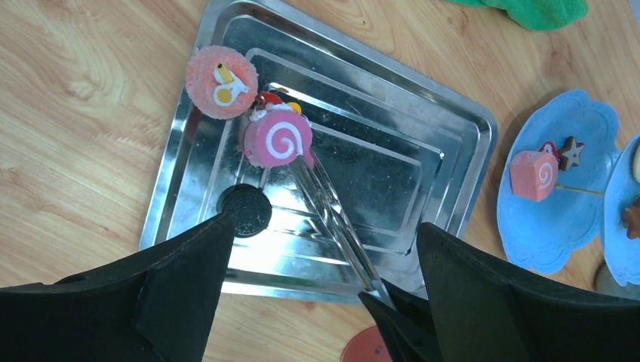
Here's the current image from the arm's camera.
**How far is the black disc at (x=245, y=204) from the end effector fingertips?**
15.8 cm

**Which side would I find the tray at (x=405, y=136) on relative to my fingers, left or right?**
Right

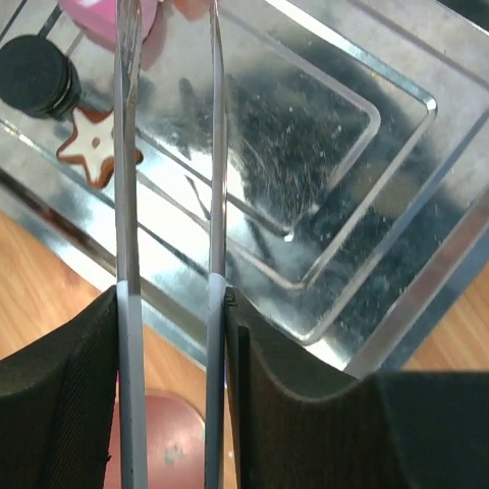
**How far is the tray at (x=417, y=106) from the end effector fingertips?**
18.3 cm

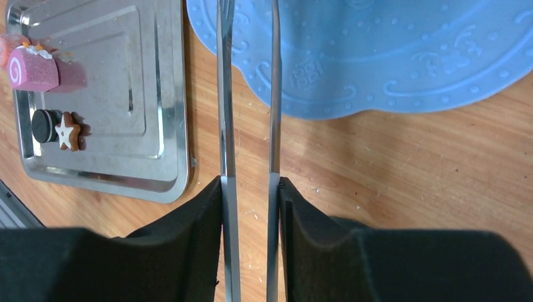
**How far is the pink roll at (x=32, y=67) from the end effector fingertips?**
34.3 cm

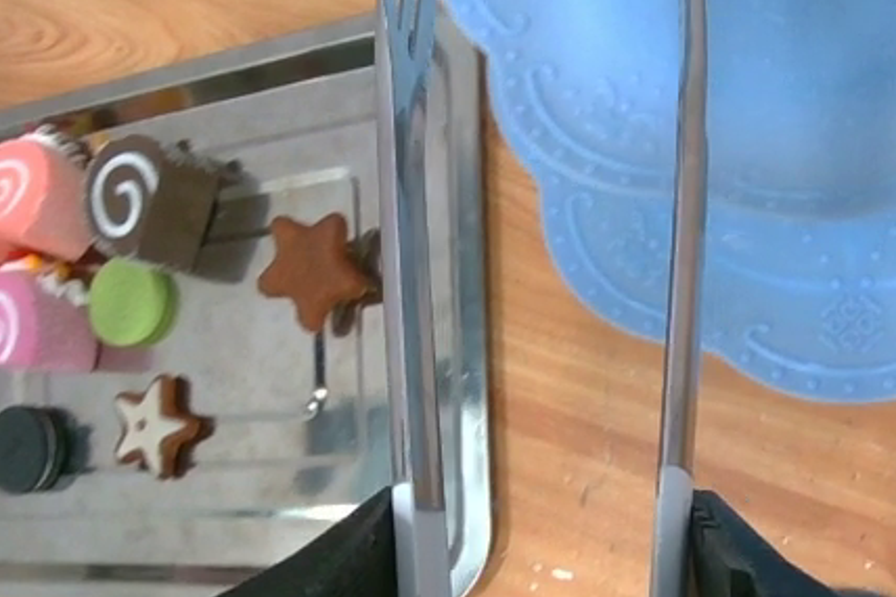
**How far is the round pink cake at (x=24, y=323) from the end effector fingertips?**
38.1 cm

